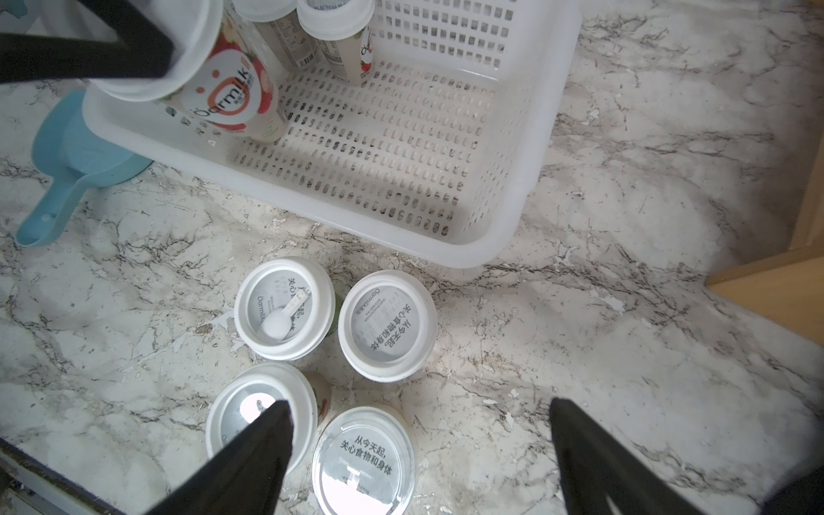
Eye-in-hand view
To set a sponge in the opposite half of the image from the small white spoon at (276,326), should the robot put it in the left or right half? right
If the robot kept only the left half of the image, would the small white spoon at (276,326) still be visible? yes
